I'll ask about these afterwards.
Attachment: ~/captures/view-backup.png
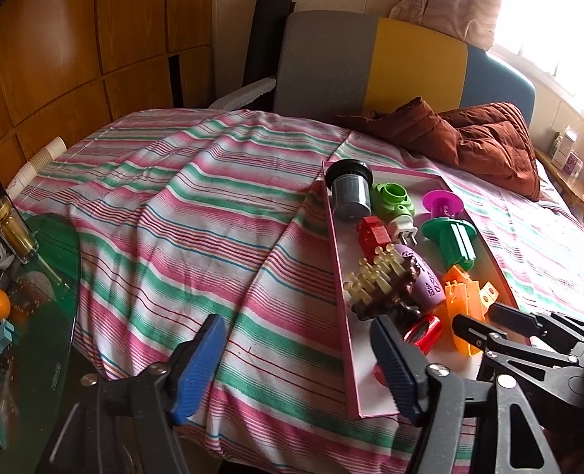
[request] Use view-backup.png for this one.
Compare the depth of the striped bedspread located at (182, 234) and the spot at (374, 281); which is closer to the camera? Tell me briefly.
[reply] The spot at (374, 281) is closer.
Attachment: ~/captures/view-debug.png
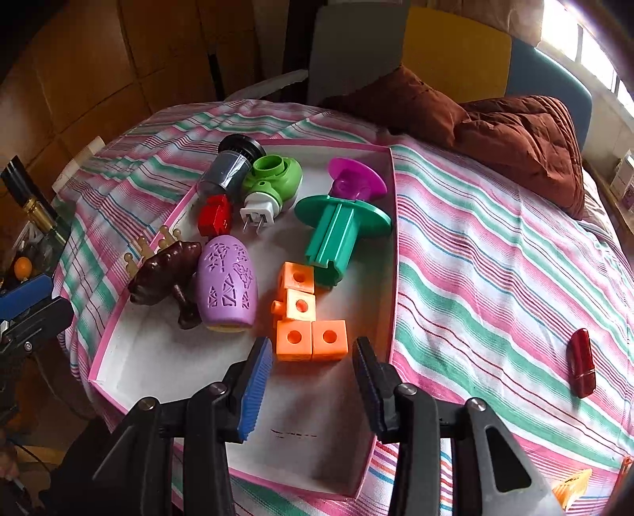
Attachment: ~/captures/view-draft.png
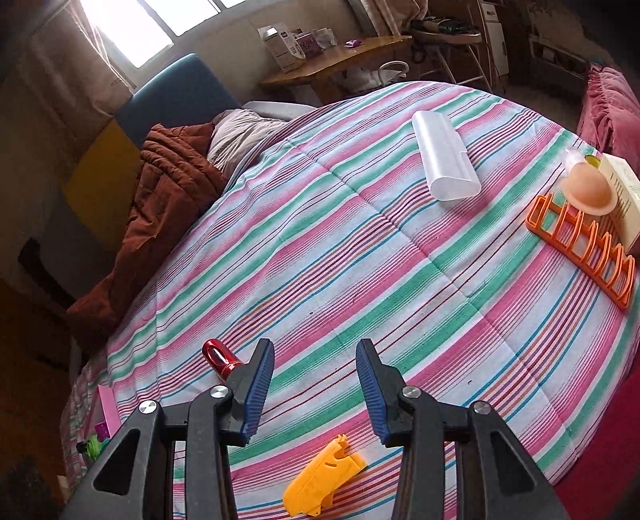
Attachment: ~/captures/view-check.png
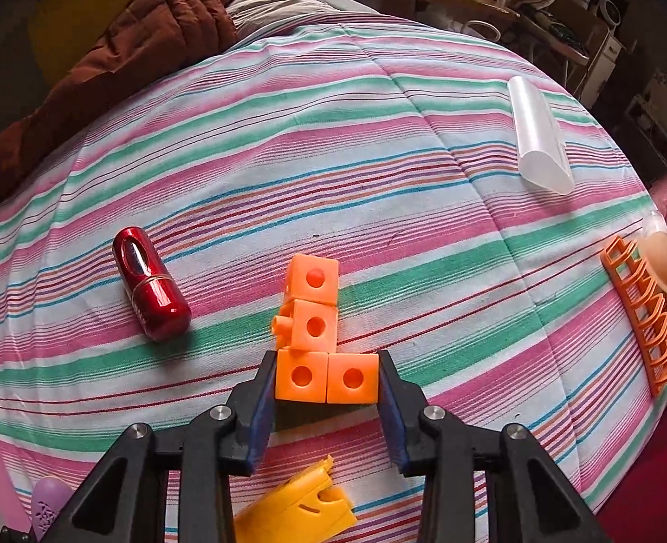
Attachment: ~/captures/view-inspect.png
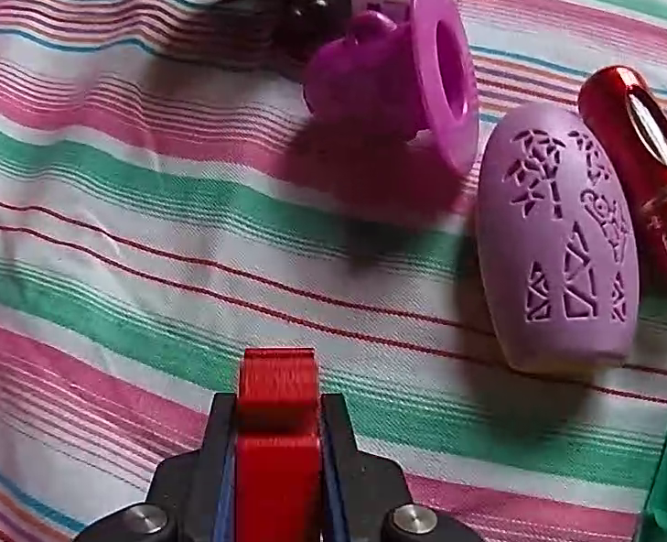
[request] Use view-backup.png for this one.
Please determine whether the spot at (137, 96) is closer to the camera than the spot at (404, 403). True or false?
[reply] false
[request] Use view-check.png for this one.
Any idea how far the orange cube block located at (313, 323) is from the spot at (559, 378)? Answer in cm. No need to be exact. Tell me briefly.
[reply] It's about 14 cm.
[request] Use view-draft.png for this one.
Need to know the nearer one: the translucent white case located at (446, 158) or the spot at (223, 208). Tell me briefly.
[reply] The translucent white case located at (446, 158) is closest.
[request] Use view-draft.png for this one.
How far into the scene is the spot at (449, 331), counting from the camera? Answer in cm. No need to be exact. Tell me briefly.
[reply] Depth: 15 cm.
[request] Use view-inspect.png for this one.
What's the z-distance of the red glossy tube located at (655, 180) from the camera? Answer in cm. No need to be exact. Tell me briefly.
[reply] It's about 13 cm away.
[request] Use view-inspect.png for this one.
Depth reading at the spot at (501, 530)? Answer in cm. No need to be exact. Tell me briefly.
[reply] 12 cm or so.
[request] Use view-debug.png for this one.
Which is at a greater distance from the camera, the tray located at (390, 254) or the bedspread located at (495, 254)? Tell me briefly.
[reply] The bedspread is further.
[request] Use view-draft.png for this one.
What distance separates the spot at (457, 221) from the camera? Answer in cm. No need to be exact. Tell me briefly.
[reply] 19 cm.
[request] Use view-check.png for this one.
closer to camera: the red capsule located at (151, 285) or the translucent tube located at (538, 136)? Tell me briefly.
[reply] The red capsule is closer to the camera.
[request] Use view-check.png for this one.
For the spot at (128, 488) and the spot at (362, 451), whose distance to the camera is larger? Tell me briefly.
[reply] The spot at (362, 451) is the farther one.
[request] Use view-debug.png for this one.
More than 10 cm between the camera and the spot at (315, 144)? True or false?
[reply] true
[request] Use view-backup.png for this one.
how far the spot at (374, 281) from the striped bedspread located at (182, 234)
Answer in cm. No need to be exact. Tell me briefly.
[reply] It comes to 21 cm.
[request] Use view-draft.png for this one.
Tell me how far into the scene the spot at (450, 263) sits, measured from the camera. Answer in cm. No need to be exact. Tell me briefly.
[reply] The camera is 18 cm from the spot at (450, 263).
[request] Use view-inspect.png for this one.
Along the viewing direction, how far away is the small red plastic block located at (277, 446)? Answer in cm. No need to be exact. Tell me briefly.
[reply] Roughly 10 cm from the viewpoint.
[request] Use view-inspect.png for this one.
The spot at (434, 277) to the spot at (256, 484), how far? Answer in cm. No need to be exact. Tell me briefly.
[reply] Close to 7 cm.
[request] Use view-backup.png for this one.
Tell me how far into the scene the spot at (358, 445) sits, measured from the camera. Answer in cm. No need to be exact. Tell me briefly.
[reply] Roughly 13 cm.
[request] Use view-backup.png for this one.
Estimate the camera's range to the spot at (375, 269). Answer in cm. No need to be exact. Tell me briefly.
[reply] About 18 cm from the camera.
